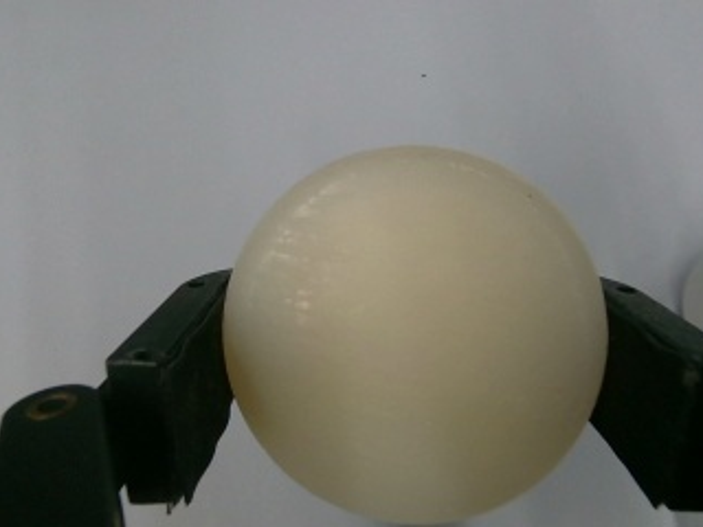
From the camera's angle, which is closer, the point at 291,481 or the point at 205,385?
the point at 205,385

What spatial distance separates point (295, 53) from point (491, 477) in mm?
162

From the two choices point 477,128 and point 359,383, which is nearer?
point 359,383

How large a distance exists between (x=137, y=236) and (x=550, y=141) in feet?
0.500

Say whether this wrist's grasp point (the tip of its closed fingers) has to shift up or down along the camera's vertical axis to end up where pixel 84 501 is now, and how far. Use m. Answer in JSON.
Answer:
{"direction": "down", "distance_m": 0.017}

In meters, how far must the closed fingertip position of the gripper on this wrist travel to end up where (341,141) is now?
0.081

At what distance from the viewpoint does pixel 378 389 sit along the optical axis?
0.235 ft

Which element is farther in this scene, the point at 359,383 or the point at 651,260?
the point at 651,260

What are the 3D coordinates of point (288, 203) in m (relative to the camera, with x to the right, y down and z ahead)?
(-0.010, -0.010, 0.077)

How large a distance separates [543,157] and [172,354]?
0.149 m

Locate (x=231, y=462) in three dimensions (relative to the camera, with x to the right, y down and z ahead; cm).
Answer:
(-3.9, 6.6, 15.7)

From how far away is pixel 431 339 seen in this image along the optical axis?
0.230 feet

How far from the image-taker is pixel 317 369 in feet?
0.240

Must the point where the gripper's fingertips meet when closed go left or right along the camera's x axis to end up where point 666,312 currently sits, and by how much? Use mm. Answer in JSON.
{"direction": "right", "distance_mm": 42}

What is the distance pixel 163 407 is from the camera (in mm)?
64

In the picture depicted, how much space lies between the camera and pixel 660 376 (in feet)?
0.225

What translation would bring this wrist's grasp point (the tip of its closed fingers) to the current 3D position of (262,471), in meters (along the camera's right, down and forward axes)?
(-0.039, 0.062, 0.044)

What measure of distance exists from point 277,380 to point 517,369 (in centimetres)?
3.7

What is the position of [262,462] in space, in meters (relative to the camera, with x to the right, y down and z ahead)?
(-0.029, 0.065, 0.157)

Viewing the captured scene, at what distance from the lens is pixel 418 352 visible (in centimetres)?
7.0

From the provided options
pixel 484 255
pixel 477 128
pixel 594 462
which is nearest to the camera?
pixel 484 255

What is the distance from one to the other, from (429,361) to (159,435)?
3.9cm

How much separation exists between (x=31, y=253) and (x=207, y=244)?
6.3cm

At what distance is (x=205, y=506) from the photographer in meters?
0.155

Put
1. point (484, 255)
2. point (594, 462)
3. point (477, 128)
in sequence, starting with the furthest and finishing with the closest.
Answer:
1. point (477, 128)
2. point (594, 462)
3. point (484, 255)

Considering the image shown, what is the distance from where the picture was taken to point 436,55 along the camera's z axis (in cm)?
17.9

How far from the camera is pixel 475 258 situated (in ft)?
0.229
